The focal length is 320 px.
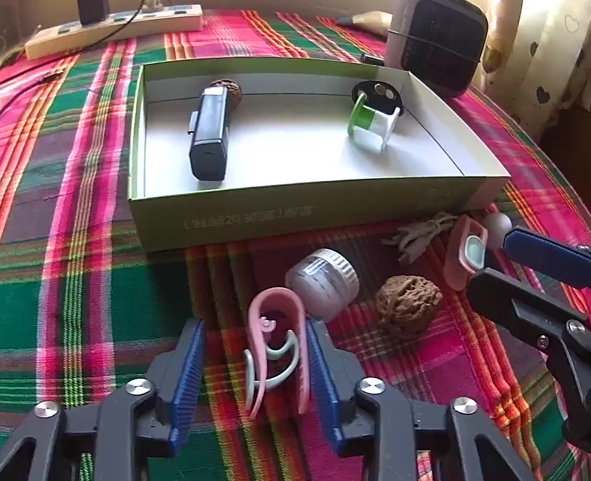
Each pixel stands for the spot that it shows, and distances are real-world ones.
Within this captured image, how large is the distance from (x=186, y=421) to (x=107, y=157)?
0.168 metres

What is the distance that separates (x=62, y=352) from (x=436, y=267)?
194 millimetres

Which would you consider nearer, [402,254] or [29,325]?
[29,325]

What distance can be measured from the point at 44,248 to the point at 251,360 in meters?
0.121

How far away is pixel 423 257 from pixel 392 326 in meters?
0.062

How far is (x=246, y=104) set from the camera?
22.6 cm

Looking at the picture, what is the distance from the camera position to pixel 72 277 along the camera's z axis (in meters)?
0.122

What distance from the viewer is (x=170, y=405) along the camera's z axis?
0.067 m

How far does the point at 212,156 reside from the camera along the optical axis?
6.12 inches

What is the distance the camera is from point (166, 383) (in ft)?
0.247

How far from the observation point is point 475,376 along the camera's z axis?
13.4 centimetres

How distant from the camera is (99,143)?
7.04 inches

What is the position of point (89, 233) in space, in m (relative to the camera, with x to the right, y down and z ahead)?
(-0.104, -0.004, 0.137)

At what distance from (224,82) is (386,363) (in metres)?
0.200

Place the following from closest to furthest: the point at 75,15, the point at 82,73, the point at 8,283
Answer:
the point at 8,283, the point at 82,73, the point at 75,15

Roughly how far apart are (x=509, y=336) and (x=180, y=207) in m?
0.192

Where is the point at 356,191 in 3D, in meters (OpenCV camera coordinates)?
(0.029, -0.023, 0.147)

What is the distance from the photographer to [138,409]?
0.210ft

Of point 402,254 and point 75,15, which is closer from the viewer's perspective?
point 402,254

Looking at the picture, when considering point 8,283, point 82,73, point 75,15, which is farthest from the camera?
point 75,15

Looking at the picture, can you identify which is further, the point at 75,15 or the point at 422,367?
the point at 75,15

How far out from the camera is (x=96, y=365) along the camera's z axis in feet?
0.338

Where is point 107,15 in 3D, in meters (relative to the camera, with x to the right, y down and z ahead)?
(-0.245, -0.316, 0.297)
